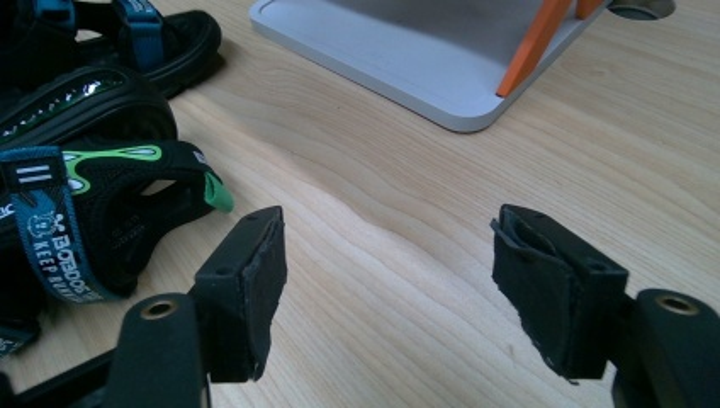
Question: For this image, determine the depth of pixel <527, 357>. Report lengths in meters. Format: JSON
Answer: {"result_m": 0.160}

Question: Pixel <641, 351> or pixel <61, 368>: which one is nearer the camera? Format: JSON
Answer: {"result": "pixel <641, 351>"}

Question: Estimate the distance that separates pixel <527, 357> and pixel <214, 228>. Report lengths in meters. Format: JSON
Answer: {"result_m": 0.174}

Question: From the camera's point of view, is pixel <318, 201> more than 0.5 metres away? Format: JSON
Answer: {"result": false}

Question: What's farther from the viewpoint: pixel <214, 228> or pixel <80, 230>? Format: JSON
Answer: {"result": "pixel <214, 228>"}

Question: From the viewpoint of this shot, is pixel <605, 145> under 0.11 metres away? Format: JSON
Answer: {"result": false}

